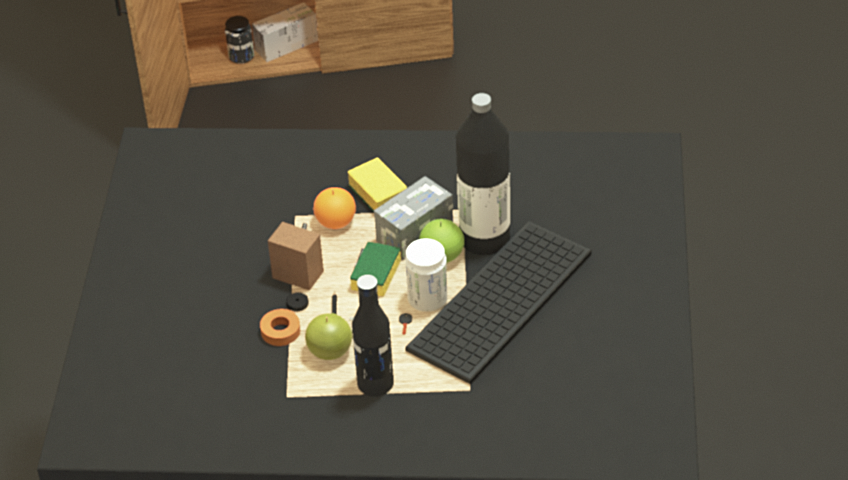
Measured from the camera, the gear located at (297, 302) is 3.3 m away.
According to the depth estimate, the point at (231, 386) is 3.2 m from the camera.
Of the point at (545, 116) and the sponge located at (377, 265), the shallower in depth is the sponge located at (377, 265).
